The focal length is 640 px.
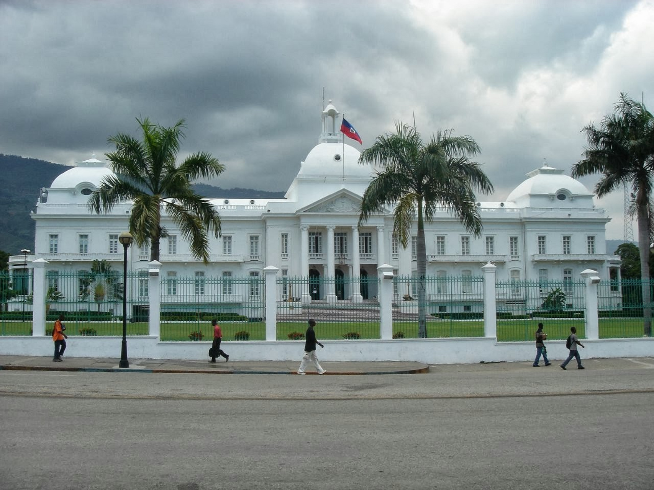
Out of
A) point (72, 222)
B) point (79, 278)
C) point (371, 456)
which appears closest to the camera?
point (371, 456)

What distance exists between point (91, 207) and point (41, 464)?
18163 mm

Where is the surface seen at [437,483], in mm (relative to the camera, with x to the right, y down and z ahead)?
(1134, 2456, 6613)

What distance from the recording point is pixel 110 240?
51281 millimetres

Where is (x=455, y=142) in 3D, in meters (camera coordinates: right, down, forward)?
(4.75, -3.78, 23.72)

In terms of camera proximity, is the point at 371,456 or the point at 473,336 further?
the point at 473,336

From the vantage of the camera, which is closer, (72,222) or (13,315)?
(13,315)

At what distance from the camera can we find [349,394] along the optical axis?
12992 millimetres

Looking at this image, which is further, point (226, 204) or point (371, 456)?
point (226, 204)

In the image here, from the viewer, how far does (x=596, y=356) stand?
21156mm

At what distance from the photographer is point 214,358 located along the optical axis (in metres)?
18.5

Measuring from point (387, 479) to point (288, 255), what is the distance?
44.8 metres

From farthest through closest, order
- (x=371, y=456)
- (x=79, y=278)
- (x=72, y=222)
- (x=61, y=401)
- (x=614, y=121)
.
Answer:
(x=72, y=222) → (x=614, y=121) → (x=79, y=278) → (x=61, y=401) → (x=371, y=456)

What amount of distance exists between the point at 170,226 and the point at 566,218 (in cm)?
3374

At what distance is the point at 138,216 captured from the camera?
2202 cm

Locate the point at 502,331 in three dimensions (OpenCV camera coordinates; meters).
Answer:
(5.84, 2.88, 21.45)

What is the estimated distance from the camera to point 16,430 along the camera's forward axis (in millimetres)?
8664

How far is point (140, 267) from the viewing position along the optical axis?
5081cm

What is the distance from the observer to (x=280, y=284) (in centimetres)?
2044

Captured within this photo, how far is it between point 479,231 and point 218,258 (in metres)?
31.5

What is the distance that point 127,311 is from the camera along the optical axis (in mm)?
21688

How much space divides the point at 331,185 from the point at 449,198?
1179 inches

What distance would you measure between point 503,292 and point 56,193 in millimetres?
41845
